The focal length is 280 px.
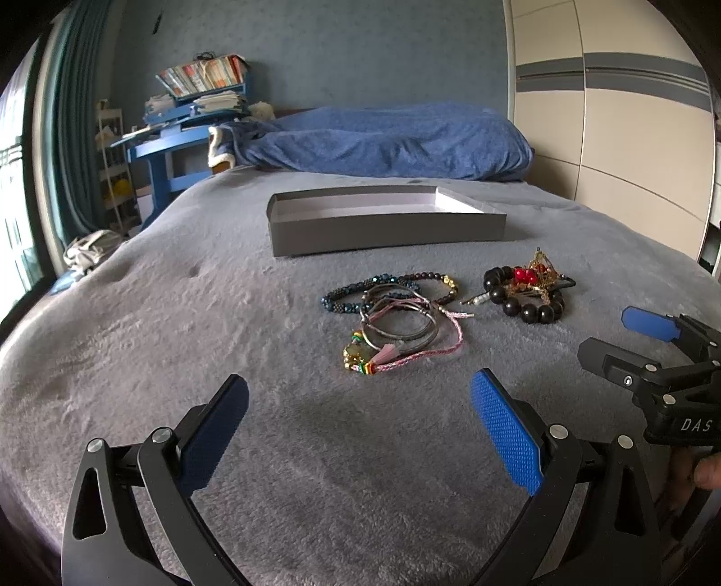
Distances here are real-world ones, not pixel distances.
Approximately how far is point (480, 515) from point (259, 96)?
2.06 m

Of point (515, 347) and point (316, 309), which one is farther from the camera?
point (316, 309)

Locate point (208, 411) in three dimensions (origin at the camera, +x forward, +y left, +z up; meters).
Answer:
(0.076, 0.050, -0.037)

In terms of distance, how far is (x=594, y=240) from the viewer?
1.263 feet

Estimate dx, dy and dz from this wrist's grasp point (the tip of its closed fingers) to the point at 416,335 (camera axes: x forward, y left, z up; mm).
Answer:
(38, -35, 11)

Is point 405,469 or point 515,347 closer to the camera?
point 405,469

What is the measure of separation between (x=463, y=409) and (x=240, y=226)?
373mm

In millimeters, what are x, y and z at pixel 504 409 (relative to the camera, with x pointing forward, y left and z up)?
(79, -48, -38)

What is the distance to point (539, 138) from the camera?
1.41 meters

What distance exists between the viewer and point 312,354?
6.03 inches

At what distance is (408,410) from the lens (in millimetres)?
118

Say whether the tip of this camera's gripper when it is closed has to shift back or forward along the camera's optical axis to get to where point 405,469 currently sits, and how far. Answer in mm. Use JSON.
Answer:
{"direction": "back", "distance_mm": 37}

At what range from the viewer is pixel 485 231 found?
12.41 inches

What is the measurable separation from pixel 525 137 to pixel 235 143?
1.93m

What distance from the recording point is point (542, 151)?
1.41 m

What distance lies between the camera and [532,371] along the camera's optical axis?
133mm

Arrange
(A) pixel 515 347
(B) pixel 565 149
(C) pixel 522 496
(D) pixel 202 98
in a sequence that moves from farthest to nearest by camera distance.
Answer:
(B) pixel 565 149 > (D) pixel 202 98 > (A) pixel 515 347 > (C) pixel 522 496

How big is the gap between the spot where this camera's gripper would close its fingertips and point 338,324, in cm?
5.4

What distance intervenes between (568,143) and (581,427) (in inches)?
73.86

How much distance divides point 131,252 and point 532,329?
45.0 cm

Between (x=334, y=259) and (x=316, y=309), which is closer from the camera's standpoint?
(x=316, y=309)

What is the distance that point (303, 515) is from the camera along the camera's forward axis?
76 millimetres

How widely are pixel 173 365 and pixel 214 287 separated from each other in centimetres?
10.0

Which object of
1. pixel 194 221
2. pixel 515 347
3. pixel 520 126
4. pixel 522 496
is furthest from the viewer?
pixel 520 126

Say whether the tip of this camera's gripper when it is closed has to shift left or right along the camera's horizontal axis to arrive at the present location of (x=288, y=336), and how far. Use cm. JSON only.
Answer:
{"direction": "left", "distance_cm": 4.4}

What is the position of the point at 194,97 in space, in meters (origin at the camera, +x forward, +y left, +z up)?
(1.159, 1.042, 1.254)

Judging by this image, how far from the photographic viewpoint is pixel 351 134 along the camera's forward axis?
1.00 meters
